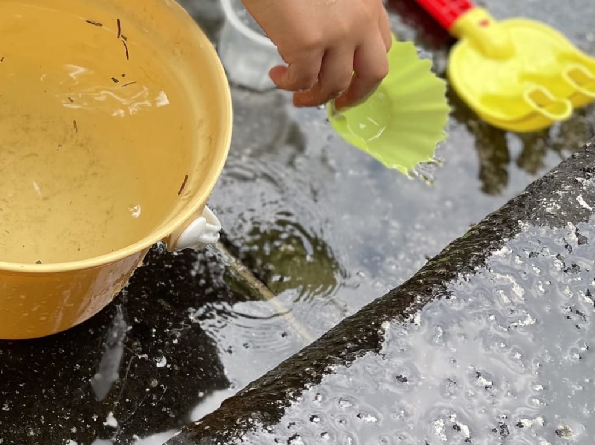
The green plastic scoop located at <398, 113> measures 7 cm across.
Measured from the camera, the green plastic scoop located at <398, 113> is 65 cm away.
